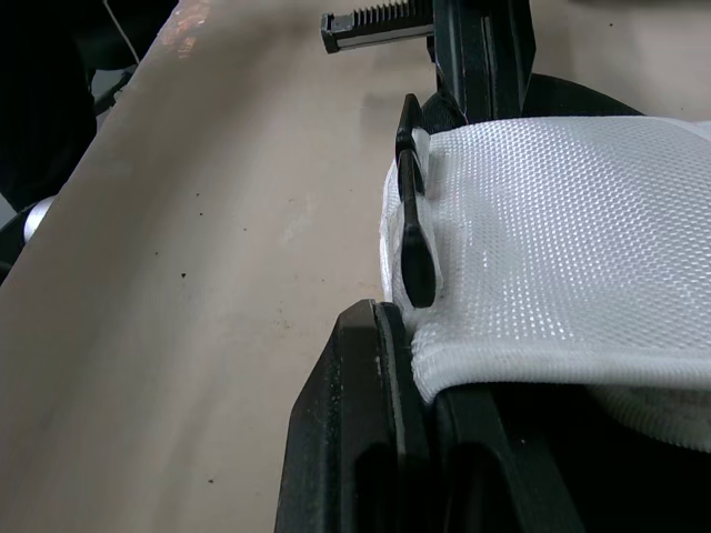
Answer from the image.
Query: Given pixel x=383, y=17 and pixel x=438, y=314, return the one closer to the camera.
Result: Pixel x=438, y=314, it seems.
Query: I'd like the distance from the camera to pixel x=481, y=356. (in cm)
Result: 6.2 cm or so.
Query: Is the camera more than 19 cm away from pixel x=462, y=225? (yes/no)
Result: No
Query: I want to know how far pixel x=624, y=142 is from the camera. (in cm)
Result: Depth: 9.3 cm.
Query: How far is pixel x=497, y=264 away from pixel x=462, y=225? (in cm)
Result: That's roughly 1.1 cm.
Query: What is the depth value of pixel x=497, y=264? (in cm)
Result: The camera is 7.6 cm from pixel x=497, y=264.
